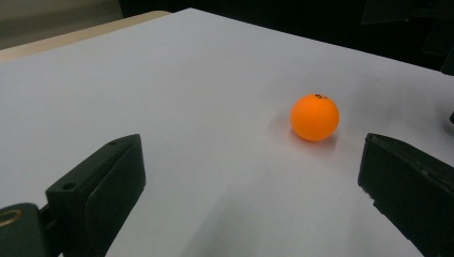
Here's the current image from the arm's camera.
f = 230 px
I'm curious how wide the orange ball is. No need to be exact.
Around 4 cm

What depth would a depth sensor at the camera report for the orange ball? No need to be exact.
Around 18 cm

